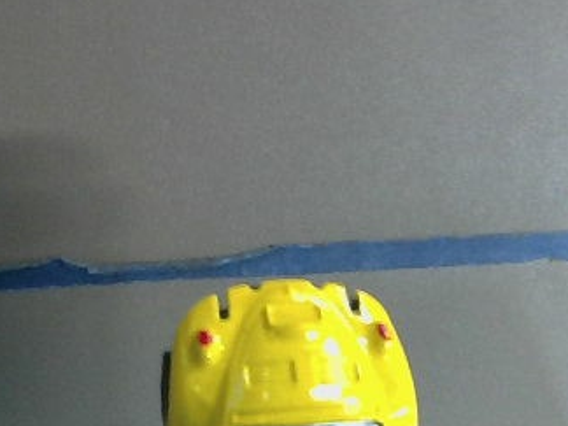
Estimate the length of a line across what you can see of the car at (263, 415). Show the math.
Physical span ≈ 4.4 cm
Opposite edges: (161, 413), (417, 420)
Span in the image = √((417 - 161)² + (420 - 413)²) = 256 px
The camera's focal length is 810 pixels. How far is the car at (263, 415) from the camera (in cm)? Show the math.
Depth = focal length · physical span / span in the image = 810 · 4.4 / 256 = 13.9 cm
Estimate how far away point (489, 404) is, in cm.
26.5
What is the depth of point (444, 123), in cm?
24.9
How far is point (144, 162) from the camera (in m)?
0.23
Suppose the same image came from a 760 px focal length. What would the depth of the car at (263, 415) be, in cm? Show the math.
Depth = focal length · physical span / span in the image = 760 · 4.4 / 256 = 13.1 cm
